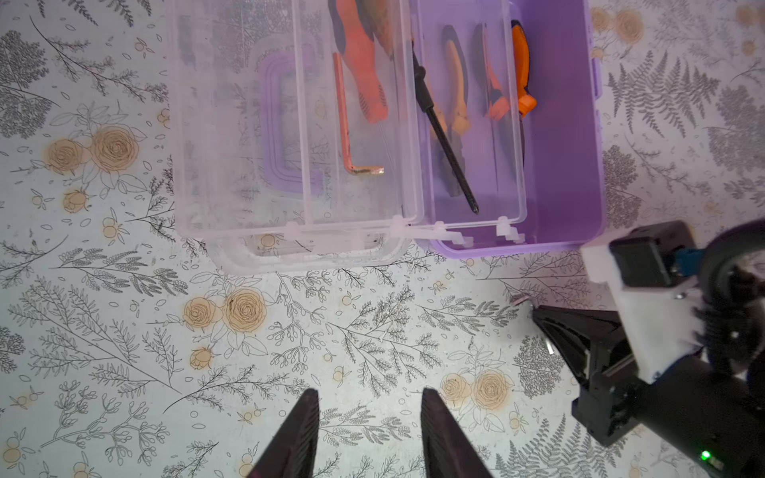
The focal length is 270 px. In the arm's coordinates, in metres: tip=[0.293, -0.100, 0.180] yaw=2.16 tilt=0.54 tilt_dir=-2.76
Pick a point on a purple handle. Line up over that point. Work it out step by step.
Purple handle: pixel (285, 178)
Spot straight below the gripper: (347, 317)
Offset right in the image ≈ -0.060 m
Offset up in the image ≈ 0.129 m
Image right, in the arm's axes = (cos(yaw), sin(yaw)) = (cos(2.16), sin(2.16)) = (-0.556, 0.831)
Image up, in the arm's axes = (-sin(yaw), cos(yaw)) = (-0.831, -0.556)
Move = offset right × image right + offset up × image up = -0.060 × (-0.556, 0.831) + 0.129 × (-0.831, -0.556) = (-0.074, -0.122) m
Target = tip + move = (0.293, -0.100) + (-0.074, -0.122) = (0.219, -0.222) m
Length of the move = √((-0.074)² + (-0.122)²) = 0.143 m
Already lined up (within 0.02 m)? 0.143 ≥ 0.02, so no
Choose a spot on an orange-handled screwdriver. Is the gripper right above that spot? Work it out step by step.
Orange-handled screwdriver: pixel (352, 22)
Spot straight below the gripper: (347, 317)
Offset right in the image ≈ -0.001 m
Offset up in the image ≈ 0.199 m
Image right, in the arm's axes = (cos(yaw), sin(yaw)) = (cos(2.16), sin(2.16)) = (-0.556, 0.831)
Image up, in the arm's axes = (-sin(yaw), cos(yaw)) = (-0.831, -0.556)
Move = offset right × image right + offset up × image up = -0.001 × (-0.556, 0.831) + 0.199 × (-0.831, -0.556) = (-0.165, -0.111) m
Target = tip + move = (0.293, -0.100) + (-0.165, -0.111) = (0.128, -0.211) m
Length of the move = √((-0.165)² + (-0.111)²) = 0.199 m
Lined up (within 0.02 m)? 0.199 ≥ 0.02, so no
